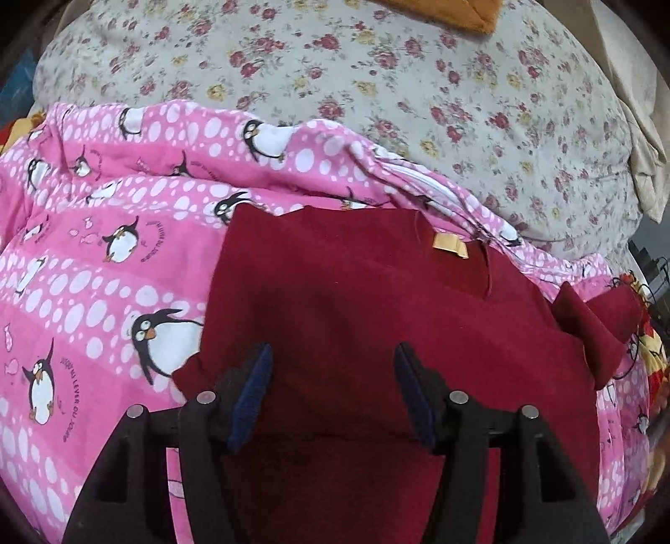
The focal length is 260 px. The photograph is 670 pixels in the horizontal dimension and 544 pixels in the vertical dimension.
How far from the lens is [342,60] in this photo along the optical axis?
222 mm

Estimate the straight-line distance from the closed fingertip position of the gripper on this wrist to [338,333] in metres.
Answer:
0.020

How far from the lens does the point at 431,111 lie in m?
0.248

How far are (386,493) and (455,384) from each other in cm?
8.5

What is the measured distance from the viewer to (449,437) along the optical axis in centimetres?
6.1

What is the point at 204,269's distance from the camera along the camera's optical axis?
0.168 meters

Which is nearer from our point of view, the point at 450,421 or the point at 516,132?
the point at 450,421

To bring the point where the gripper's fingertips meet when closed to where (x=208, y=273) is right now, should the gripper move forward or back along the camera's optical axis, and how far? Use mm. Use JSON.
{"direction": "forward", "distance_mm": 37}

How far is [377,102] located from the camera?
23.9cm

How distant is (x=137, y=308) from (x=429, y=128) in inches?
13.04

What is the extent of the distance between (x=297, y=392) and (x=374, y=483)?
64 mm

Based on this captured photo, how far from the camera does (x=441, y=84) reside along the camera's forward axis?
0.791 feet

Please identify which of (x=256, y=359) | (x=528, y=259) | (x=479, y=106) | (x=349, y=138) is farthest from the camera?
(x=528, y=259)

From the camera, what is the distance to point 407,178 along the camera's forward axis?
238mm

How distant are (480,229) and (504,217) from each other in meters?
0.050

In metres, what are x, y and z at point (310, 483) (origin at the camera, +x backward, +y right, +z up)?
(-0.095, -0.012, -0.097)

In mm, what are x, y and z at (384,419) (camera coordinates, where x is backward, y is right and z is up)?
(-122, 26, -74)

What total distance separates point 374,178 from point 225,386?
23.5cm

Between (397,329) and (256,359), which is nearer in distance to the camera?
(256,359)

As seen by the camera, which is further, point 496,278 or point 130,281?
point 496,278

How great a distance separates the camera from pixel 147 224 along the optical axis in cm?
17.8

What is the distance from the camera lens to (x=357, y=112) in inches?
9.36

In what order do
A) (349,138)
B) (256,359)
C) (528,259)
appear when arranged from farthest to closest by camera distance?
(528,259) → (349,138) → (256,359)

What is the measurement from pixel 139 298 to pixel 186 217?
0.305ft

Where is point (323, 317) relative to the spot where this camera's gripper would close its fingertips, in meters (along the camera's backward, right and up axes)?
(-0.023, -0.007, 0.013)

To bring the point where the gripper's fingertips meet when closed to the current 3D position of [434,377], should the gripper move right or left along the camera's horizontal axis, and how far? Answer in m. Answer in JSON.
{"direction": "right", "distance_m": 0.037}

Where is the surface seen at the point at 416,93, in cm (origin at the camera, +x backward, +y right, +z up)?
(-24.2, 9.8, 22.8)
